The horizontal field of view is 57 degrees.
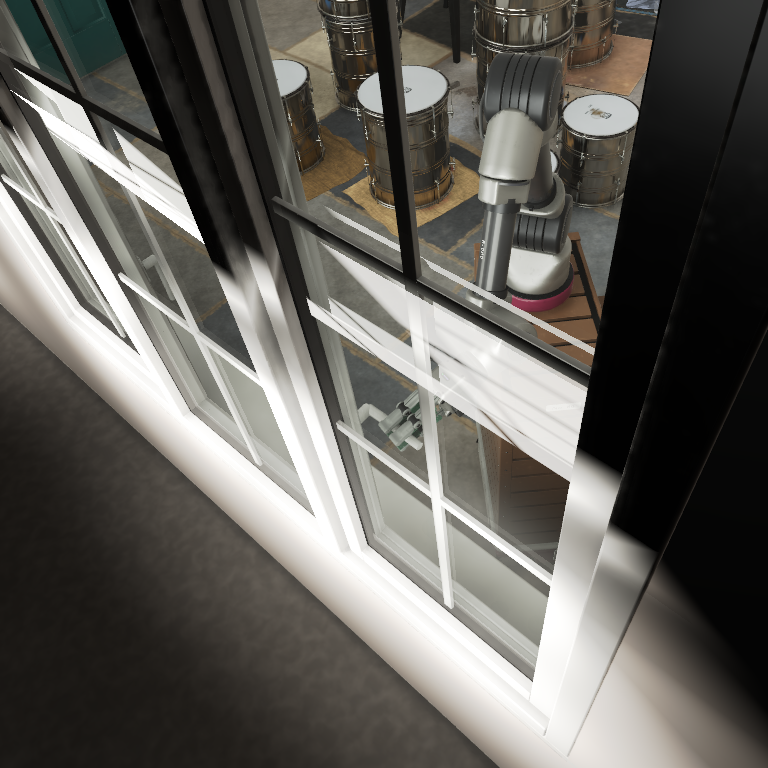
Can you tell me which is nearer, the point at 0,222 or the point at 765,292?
the point at 765,292

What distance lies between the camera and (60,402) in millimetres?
2758

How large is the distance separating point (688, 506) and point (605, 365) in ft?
0.391

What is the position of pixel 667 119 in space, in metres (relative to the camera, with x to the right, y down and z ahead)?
(0.140, -0.131, 0.348)

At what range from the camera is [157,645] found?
6.932 ft

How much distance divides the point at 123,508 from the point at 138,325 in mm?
1137

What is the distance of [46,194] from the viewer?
4.102 feet

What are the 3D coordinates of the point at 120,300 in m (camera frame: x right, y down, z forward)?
(-0.539, -0.171, 1.438)

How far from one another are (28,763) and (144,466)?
3.143 feet

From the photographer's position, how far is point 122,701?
2.023 meters

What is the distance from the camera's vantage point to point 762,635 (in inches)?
21.65

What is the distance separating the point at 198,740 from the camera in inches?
76.18

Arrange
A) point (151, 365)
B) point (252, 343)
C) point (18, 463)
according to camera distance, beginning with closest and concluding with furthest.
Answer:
1. point (252, 343)
2. point (151, 365)
3. point (18, 463)

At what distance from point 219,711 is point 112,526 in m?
0.754

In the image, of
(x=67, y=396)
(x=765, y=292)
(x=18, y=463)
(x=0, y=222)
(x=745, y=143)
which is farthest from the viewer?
(x=67, y=396)

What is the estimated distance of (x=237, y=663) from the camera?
2.052 metres

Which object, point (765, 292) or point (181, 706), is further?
point (181, 706)

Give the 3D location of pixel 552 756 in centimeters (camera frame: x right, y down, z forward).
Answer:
(31.5, 69.7, 131.5)

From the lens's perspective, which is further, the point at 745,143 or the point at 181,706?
the point at 181,706

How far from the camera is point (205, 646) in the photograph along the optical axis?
2094 millimetres

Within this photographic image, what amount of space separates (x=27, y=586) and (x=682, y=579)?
2262 millimetres

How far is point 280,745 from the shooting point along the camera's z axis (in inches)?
74.94

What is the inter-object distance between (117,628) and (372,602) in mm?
1020
